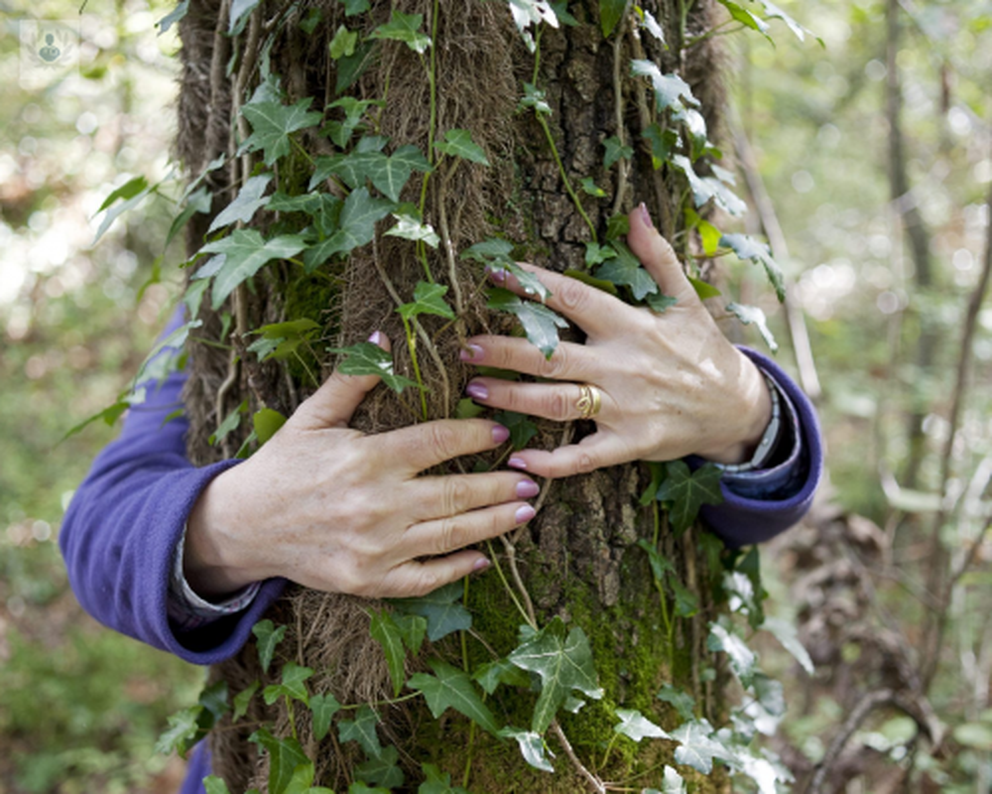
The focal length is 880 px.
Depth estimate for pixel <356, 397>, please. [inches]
18.0 inches
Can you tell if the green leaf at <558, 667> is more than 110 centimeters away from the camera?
No
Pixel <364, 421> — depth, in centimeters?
46.4 centimeters
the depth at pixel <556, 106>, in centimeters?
48.2 centimeters
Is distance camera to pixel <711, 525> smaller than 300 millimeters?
No
